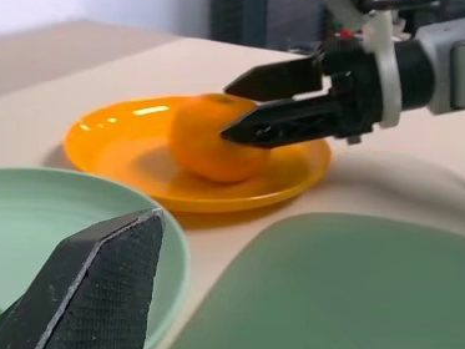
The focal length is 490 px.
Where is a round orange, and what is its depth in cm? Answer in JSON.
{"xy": [215, 138], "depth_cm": 32.2}
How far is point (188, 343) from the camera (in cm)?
21.3
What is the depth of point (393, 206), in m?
0.349
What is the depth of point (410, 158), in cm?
42.9
